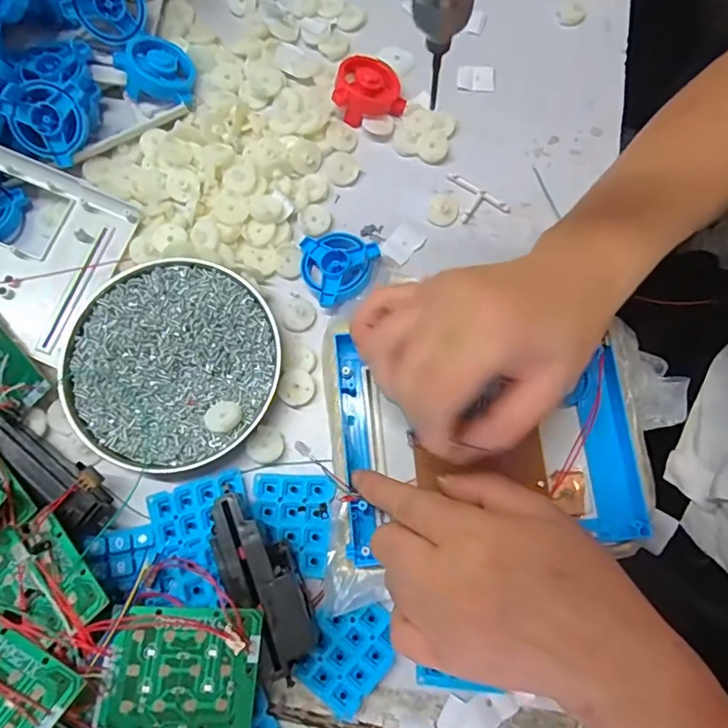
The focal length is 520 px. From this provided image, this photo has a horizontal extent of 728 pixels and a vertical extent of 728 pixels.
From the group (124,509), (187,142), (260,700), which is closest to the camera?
(260,700)

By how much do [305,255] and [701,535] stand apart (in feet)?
1.090

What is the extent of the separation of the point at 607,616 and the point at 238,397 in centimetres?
23.6

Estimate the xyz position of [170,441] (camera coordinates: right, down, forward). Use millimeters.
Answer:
(-122, 48, 330)

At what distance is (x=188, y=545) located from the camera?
0.317 meters

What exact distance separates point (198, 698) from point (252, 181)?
31.4 cm

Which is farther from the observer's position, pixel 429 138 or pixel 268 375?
pixel 429 138

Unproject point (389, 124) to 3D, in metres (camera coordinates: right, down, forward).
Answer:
(0.020, -0.181, 0.397)

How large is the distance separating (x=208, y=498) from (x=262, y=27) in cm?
36.1

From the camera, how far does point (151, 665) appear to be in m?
0.256

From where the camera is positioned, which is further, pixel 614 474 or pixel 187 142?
pixel 187 142

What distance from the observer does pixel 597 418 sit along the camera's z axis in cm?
31.0

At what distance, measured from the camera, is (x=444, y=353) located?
232 mm

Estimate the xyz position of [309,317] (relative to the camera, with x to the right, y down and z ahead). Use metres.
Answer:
(-0.037, -0.032, 0.363)

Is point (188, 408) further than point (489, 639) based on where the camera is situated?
Yes

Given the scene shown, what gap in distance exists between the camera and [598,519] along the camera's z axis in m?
0.297

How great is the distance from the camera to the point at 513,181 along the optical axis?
1.274ft

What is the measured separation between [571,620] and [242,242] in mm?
298

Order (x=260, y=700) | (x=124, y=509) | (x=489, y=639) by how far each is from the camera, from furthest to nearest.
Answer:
(x=124, y=509) → (x=260, y=700) → (x=489, y=639)

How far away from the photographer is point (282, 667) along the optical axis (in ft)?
0.881

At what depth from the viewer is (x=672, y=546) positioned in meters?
0.369

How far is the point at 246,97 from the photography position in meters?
0.403

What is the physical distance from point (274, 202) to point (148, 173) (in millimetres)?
98
